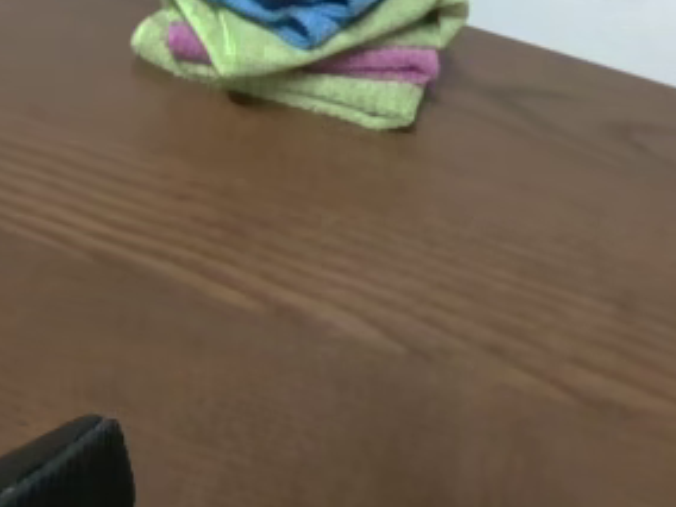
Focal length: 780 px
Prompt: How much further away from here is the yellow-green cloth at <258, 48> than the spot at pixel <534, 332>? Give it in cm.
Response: approximately 7.3cm

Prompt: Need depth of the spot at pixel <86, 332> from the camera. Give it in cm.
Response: approximately 31.7cm

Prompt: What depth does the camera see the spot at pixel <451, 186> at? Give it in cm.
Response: approximately 42.0cm

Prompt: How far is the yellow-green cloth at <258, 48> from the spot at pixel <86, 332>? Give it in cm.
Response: approximately 17.8cm

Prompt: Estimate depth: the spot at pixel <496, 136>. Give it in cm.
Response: approximately 46.7cm

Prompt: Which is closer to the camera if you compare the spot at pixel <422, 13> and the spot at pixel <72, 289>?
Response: the spot at pixel <72, 289>

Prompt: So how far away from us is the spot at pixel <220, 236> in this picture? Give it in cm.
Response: approximately 36.6cm

